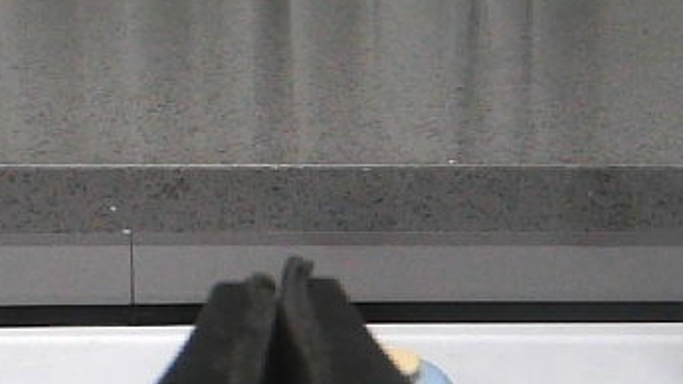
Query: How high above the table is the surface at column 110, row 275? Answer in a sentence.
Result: The surface at column 110, row 275 is 2.9 centimeters above the table.
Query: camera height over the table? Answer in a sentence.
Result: The lens's height over the table is 28.0 centimeters.
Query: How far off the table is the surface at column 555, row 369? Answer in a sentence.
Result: Relative to the table, the height of the surface at column 555, row 369 is 0.0 centimeters.
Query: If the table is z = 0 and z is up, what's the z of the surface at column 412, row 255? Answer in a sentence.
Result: The surface at column 412, row 255 is 3.8 centimeters above the table.
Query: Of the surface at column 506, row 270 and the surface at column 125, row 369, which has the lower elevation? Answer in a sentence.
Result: The one that's lower is the surface at column 125, row 369.
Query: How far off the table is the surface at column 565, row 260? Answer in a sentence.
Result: Relative to the table, the height of the surface at column 565, row 260 is 3.5 centimeters.
